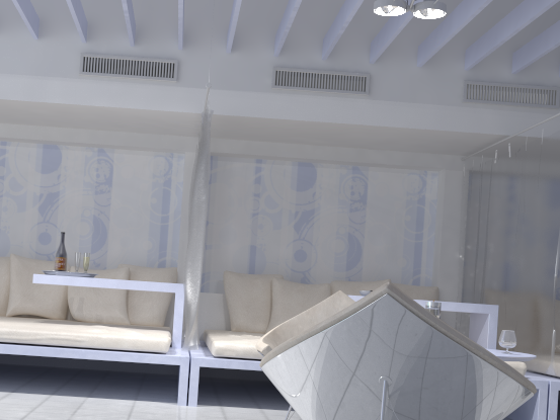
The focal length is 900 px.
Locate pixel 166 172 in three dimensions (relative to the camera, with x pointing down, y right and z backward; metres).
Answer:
(-0.32, -0.98, -7.71)

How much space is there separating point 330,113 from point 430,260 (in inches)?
75.0

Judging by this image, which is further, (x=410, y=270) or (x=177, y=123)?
(x=410, y=270)

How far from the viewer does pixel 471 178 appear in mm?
7511

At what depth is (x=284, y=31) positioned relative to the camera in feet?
19.9

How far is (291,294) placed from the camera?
7.38 m

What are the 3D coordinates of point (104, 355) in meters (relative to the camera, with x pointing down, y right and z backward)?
(0.88, -1.06, -5.35)

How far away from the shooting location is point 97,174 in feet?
25.1

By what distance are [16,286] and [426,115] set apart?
136 inches

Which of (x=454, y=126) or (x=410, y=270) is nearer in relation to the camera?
(x=454, y=126)

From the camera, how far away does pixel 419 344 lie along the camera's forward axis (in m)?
2.62

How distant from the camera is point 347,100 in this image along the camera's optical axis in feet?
22.0

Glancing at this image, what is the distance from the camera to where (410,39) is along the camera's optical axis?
680 centimetres

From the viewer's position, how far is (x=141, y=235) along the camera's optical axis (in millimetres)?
7639

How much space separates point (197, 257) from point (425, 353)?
10.2 ft

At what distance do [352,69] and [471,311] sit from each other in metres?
1.94

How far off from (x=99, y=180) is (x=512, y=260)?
11.3ft

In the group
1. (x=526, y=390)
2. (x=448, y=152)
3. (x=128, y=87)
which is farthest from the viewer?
(x=448, y=152)

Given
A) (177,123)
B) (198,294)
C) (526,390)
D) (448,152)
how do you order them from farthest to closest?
1. (448,152)
2. (177,123)
3. (198,294)
4. (526,390)

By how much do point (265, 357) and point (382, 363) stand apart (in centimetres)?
42

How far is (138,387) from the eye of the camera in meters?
6.22

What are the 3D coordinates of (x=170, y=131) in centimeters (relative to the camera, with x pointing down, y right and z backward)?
(-64, -89, -735)

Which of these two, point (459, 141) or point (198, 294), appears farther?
point (459, 141)
